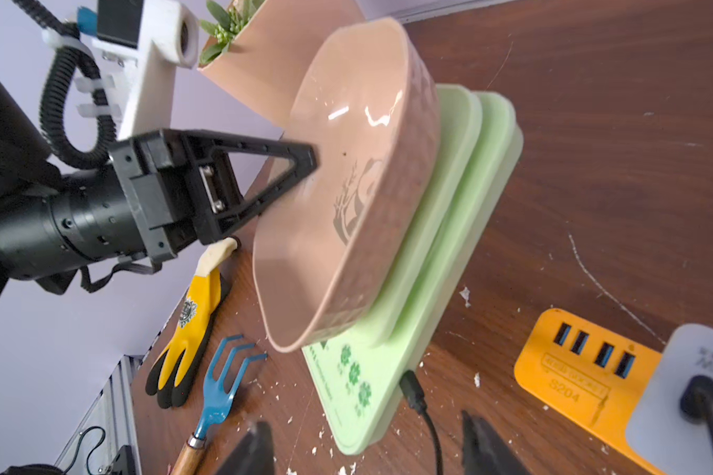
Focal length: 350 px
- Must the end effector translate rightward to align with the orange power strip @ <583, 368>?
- Yes
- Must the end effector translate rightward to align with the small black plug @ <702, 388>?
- Yes
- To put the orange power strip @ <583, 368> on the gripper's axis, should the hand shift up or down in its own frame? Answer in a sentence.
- To aim directly at the orange power strip @ <583, 368>, the end effector must shift, in its own frame, down.
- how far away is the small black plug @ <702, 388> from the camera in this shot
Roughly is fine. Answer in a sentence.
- The z-distance from the camera to the small black plug @ <702, 388> is 11 centimeters.
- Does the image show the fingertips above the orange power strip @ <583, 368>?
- No.
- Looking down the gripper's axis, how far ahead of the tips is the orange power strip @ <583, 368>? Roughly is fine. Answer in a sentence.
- Along where the gripper points, the separation between its tips and the orange power strip @ <583, 368> is 8 centimeters.
